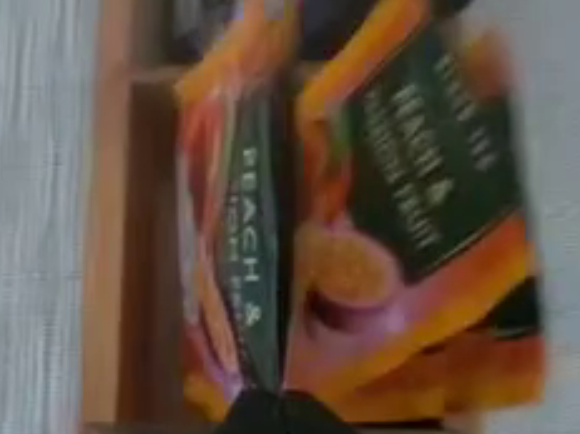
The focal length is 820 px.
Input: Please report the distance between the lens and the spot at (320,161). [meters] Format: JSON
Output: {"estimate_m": 0.156}
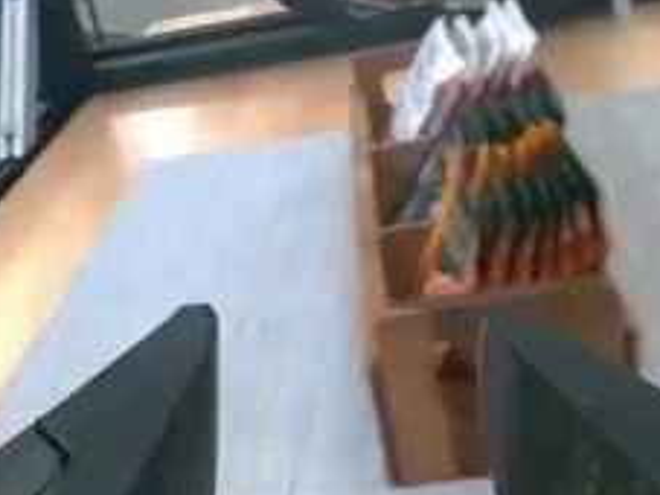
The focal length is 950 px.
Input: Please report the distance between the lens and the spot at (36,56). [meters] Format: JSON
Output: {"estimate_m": 0.712}
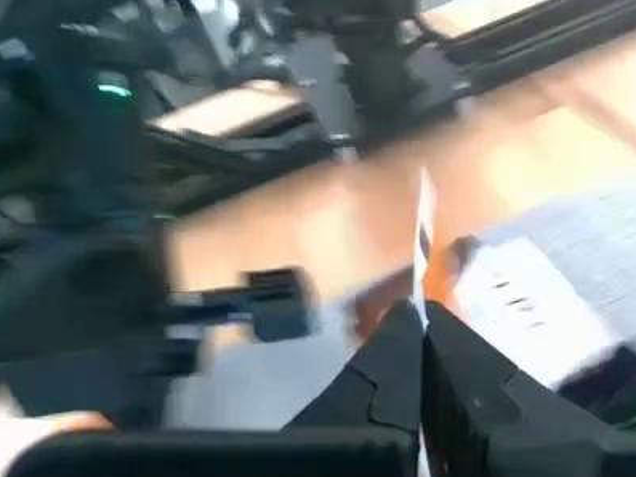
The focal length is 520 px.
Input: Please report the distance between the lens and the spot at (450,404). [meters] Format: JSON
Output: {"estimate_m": 0.076}
